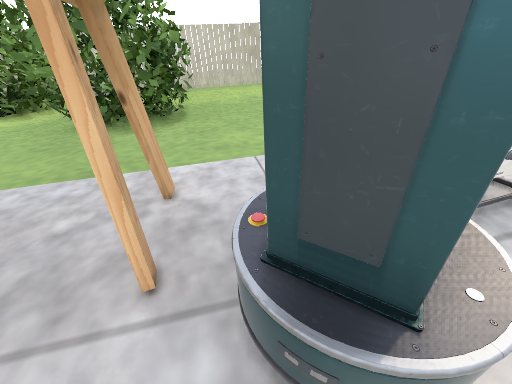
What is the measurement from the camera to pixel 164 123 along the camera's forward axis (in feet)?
8.560

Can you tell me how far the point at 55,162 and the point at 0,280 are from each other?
127.1 centimetres

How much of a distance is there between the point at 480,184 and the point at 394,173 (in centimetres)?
6.6

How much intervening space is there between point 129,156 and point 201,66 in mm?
5627

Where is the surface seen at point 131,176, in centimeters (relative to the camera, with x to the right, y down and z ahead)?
(-77.4, -9.6, 135.2)

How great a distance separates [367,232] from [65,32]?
66.1cm

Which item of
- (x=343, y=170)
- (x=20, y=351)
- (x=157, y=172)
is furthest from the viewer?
(x=157, y=172)

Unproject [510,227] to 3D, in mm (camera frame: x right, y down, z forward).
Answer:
(932, 130, 797)

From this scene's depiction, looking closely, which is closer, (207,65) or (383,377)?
(383,377)

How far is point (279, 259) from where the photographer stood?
38.8 centimetres

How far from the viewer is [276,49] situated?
232 mm

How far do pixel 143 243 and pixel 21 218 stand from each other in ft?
2.847

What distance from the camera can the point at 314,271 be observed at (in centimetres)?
35.8

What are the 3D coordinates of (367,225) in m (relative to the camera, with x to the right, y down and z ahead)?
(0.137, 0.041, 0.267)

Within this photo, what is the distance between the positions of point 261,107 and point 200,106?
1.067 m

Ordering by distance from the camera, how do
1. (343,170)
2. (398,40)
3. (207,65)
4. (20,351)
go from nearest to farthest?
(398,40) → (343,170) → (20,351) → (207,65)

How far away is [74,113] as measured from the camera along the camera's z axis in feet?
1.491

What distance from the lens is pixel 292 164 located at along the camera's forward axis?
0.287 metres

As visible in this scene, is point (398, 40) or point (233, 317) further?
point (233, 317)

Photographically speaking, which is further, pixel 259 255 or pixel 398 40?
pixel 259 255

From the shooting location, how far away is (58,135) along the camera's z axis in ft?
7.791

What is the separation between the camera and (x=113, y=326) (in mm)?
564

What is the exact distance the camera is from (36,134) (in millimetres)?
2470
